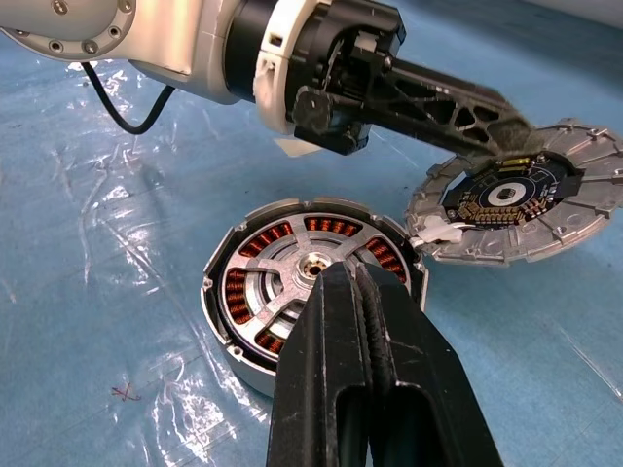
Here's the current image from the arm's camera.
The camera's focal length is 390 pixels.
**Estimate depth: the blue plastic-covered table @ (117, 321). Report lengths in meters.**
~0.180 meters.

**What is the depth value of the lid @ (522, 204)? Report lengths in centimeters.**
~15.6 centimeters.

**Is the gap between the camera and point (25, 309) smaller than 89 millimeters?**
No.

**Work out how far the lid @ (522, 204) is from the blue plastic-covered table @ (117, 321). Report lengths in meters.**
~0.187 meters.

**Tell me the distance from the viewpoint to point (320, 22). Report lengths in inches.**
~5.6 inches.

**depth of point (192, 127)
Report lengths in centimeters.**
~28.9 centimeters.

